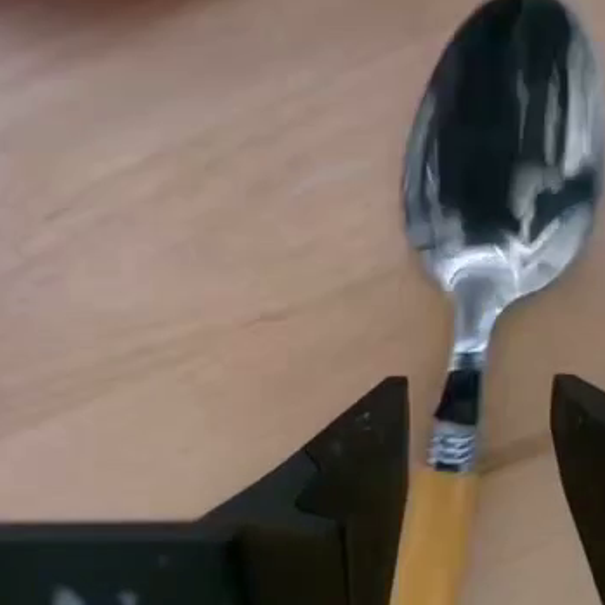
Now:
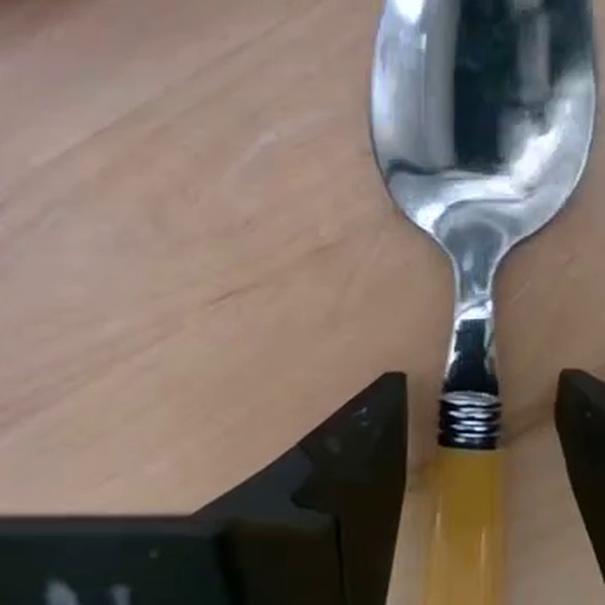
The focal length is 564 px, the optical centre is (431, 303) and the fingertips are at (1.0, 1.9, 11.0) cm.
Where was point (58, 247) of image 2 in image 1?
[107, 257]
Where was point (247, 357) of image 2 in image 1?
[272, 377]
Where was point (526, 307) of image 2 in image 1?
[519, 357]
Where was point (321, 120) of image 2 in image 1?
[363, 170]
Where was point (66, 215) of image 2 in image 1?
[118, 229]
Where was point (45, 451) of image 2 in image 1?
[82, 442]
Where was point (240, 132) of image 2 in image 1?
[287, 171]
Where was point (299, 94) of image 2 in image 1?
[345, 144]
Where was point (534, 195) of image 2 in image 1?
[539, 257]
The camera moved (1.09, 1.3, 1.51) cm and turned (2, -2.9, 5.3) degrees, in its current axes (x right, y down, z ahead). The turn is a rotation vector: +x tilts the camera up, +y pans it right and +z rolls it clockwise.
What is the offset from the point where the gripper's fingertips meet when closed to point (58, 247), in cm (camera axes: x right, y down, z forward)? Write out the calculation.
Match in image 1: (107, 257)
Lens distortion: small
Without the rotation = (107, 257) rotated by (-2, 2.9, -5.3) degrees = (142, 306)
Disparity in x = 142 - 58 = 84 px
Pixels from centre = 142 - 431 = -289 px
Depth = (focal length * move right - pixels from centre * move ahead) / disparity = (564 * 1.09 - (-289) * 1.51) / 84 = (614.76 - (-436.39)) / 84 = 1051.15 / 84 = 12.5 cm
Right of the camera = (x - centre x) * depth / focal length = (58 - 431) * 12.5 / 564 = -8.3 cm
Down from the camera = (y - centre y) * depth / focal length = (247 - 303) * 12.5 / 564 = -1.2 cm
From the fingertips = (right, down, depth) - fingertips = (-8.3, -1.2, 12.5) - (1.0, 1.9, 11.0) = (-9.3, -3.1, 1.5) cm
Between the fingers? no
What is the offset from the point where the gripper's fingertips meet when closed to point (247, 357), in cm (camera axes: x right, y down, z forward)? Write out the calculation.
Match in image 1: (272, 377)
Lens distortion: small
Without the rotation = (272, 377) rotated by (-2, 2.9, -5.3) degrees = (310, 409)
Disparity in x = 310 - 247 = 63 px
Pixels from centre = 310 - 431 = -121 px
Depth = (focal length * move right - pixels from centre * move ahead) / disparity = (564 * 1.09 - (-121) * 1.51) / 63 = (614.76 - (-182.71)) / 63 = 797.47 / 63 = 12.7 cm
Right of the camera = (x - centre x) * depth / focal length = (247 - 431) * 12.7 / 564 = -4.1 cm
Down from the camera = (y - centre y) * depth / focal length = (357 - 303) * 12.7 / 564 = 1.2 cm
From the fingertips = (right, down, depth) - fingertips = (-4.1, 1.2, 12.7) - (1.0, 1.9, 11.0) = (-5.1, -0.7, 1.7) cm
Between the fingers? no
